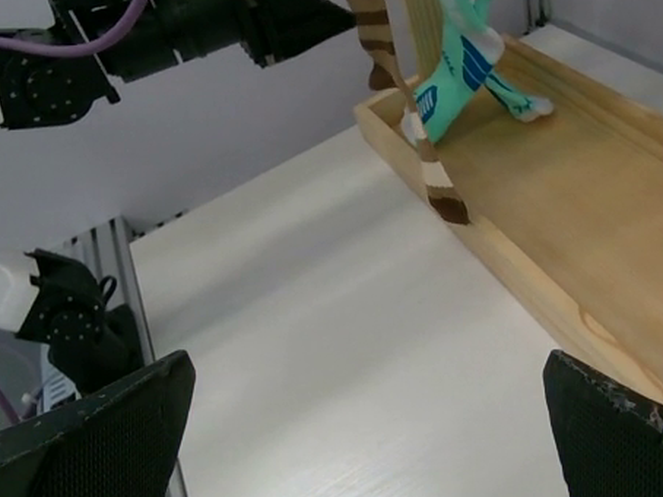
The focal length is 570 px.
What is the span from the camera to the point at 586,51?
790 millimetres

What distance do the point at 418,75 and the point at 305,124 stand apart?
20.8cm

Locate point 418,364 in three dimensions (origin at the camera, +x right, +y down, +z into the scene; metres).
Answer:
(0.080, 0.107, 0.517)

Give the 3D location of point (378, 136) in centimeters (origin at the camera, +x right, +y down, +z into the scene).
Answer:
(6.1, -14.0, 73.0)

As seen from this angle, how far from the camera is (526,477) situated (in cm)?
41.1

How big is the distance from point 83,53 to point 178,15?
0.247ft

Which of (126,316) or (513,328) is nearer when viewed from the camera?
(513,328)

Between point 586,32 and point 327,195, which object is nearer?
point 327,195

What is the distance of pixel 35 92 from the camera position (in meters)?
0.446

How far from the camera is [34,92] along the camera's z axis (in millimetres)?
446

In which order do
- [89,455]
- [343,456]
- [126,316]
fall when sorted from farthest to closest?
1. [126,316]
2. [343,456]
3. [89,455]

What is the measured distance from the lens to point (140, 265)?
0.770 meters

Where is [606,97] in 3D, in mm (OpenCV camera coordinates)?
(307, -169, 623)

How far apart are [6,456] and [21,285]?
1.598ft

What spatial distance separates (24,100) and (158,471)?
15.88 inches

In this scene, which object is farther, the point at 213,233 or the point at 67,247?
the point at 67,247

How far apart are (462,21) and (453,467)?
0.440m

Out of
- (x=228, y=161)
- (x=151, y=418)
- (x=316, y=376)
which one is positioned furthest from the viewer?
(x=228, y=161)

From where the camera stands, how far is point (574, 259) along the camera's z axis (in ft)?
1.759

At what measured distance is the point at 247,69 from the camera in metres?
0.822

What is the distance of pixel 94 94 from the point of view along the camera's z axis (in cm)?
46.1

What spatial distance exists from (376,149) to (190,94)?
0.267m

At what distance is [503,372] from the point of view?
48.1cm
